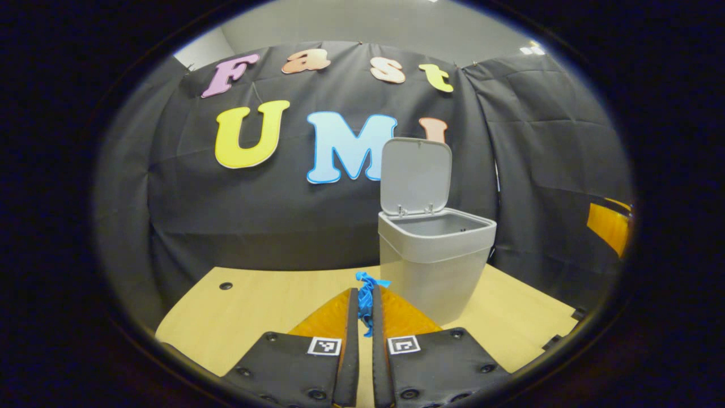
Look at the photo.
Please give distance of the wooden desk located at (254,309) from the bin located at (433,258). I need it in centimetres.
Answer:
51.5 centimeters
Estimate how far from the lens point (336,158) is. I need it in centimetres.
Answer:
61.9 centimeters
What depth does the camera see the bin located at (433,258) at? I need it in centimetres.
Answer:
26.8 centimeters
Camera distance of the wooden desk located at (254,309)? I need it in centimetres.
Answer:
39.2 centimeters
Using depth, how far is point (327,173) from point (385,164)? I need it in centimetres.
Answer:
28.3 centimeters
